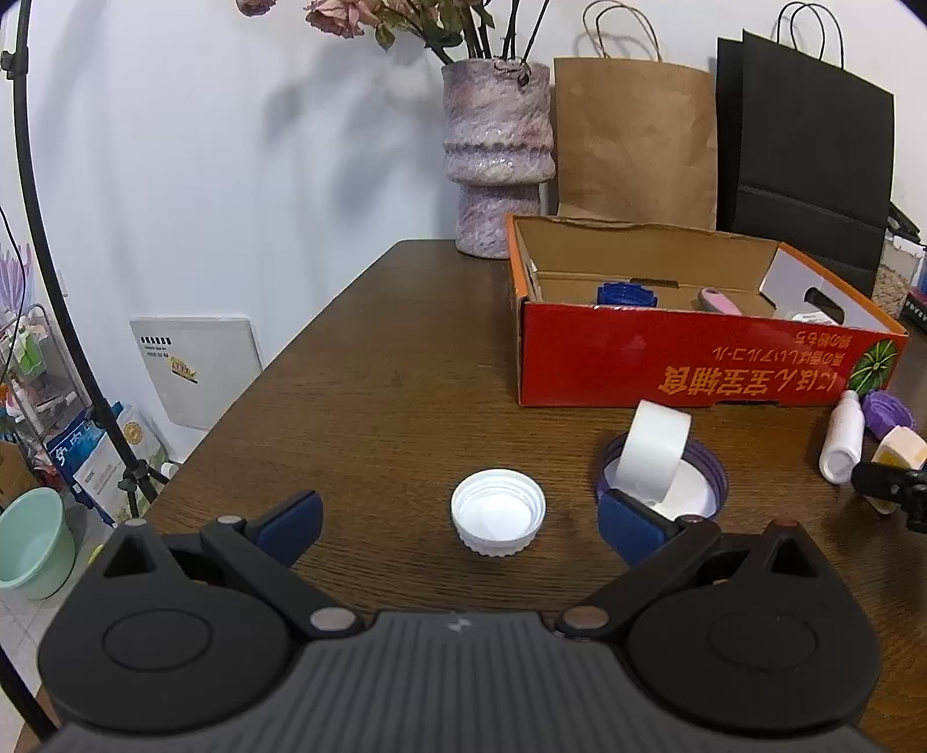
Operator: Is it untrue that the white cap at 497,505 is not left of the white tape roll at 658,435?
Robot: Yes
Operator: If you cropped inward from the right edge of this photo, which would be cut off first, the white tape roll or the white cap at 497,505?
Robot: The white tape roll
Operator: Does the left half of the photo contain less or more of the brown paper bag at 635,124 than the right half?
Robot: Less
